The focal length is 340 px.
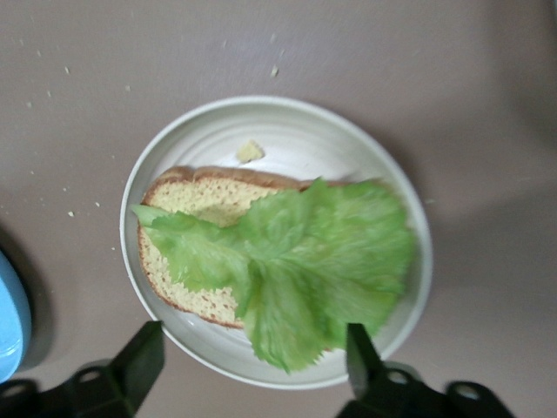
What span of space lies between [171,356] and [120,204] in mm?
141

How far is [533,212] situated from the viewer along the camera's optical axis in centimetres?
19.4

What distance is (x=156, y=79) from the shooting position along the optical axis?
0.728 ft

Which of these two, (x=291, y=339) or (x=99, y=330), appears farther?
(x=99, y=330)

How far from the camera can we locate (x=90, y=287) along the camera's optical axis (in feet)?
0.957

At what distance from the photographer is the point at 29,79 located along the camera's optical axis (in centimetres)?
24.3

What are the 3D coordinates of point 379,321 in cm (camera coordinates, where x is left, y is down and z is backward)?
(-5.9, 6.7, -20.1)

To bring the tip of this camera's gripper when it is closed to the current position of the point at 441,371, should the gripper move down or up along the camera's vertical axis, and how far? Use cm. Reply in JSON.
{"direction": "down", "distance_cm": 5.6}

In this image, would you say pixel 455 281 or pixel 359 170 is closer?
pixel 359 170

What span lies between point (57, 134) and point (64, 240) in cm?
8.9

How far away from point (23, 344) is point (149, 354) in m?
0.253

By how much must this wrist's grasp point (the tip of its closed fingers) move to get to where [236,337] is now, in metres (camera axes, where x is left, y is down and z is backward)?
(0.022, 0.035, -0.087)

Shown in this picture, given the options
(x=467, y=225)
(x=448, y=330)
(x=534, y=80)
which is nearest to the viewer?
(x=534, y=80)

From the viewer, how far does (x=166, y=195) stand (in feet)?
0.715

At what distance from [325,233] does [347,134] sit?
0.056m

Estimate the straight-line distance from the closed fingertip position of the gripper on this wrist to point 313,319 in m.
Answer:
0.044

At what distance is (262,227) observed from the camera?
192 mm

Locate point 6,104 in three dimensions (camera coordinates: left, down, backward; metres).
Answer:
(0.208, -0.081, -0.254)

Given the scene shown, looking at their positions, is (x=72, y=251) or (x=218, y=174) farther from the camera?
(x=72, y=251)

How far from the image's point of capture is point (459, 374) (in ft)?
0.781

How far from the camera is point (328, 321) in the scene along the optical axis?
0.662ft

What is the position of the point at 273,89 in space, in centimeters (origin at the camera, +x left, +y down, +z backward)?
(0.4, -7.5, -20.7)

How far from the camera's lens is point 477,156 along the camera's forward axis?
0.192 metres

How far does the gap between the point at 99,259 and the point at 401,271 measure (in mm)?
237

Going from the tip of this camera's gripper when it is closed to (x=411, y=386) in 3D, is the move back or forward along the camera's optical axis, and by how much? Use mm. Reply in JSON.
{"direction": "back", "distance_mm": 61}

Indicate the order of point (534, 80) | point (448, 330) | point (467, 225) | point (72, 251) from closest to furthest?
point (534, 80) < point (467, 225) < point (448, 330) < point (72, 251)

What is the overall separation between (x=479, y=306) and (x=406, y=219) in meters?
0.089
